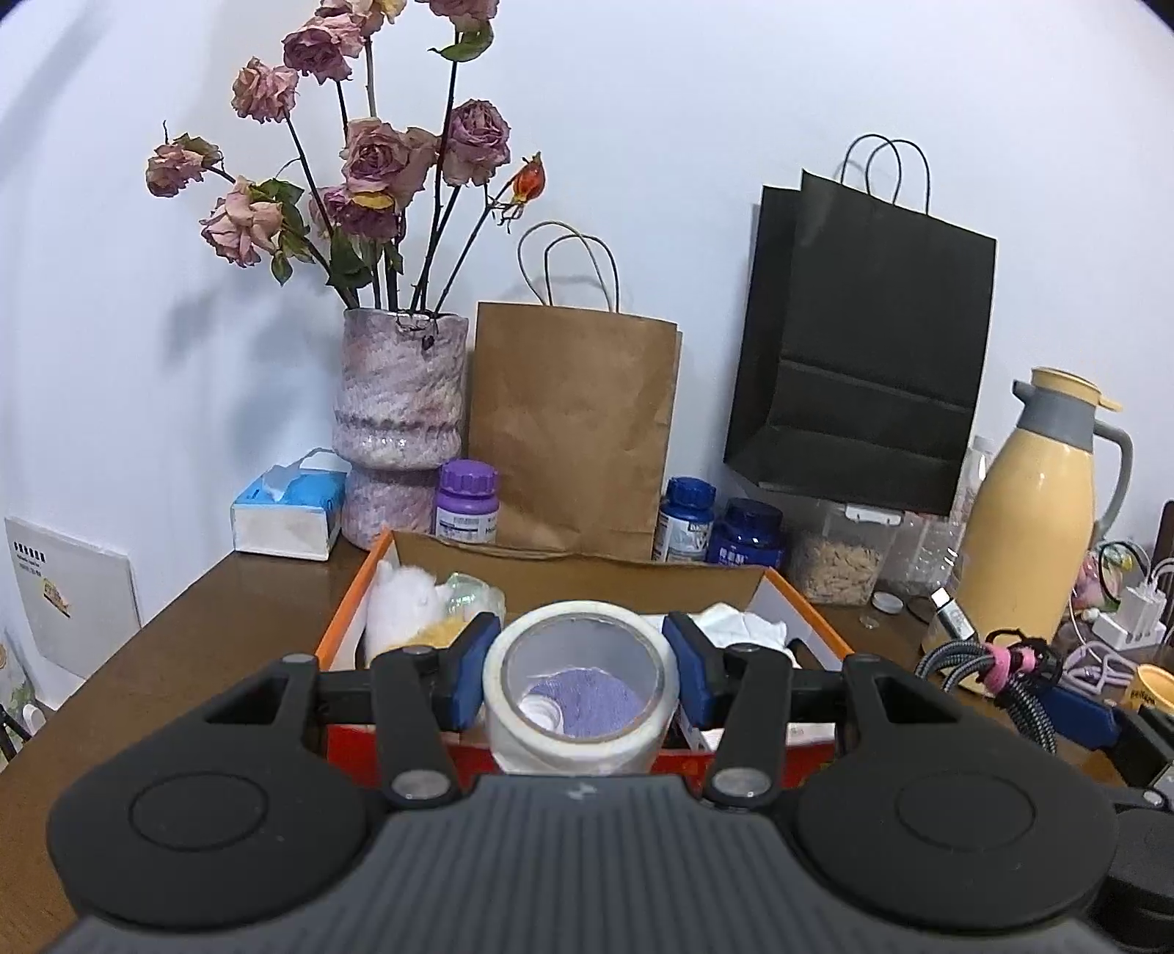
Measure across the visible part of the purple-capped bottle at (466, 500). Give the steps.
Physical span: about 5.8 cm
Opposite edges: (437, 497), (498, 504)
Span in pixels = sqrt((498 - 437)^2 + (504 - 497)^2) = 61 px
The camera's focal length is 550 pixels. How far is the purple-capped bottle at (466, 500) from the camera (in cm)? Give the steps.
Distance = focal length * physical span / span in pixels = 550 * 5.8 / 61 = 52.3 cm
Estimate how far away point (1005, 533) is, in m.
0.381
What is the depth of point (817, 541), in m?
0.544
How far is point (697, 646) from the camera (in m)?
0.118
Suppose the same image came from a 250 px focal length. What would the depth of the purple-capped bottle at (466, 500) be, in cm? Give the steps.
Distance = focal length * physical span / span in pixels = 250 * 5.8 / 61 = 23.8 cm
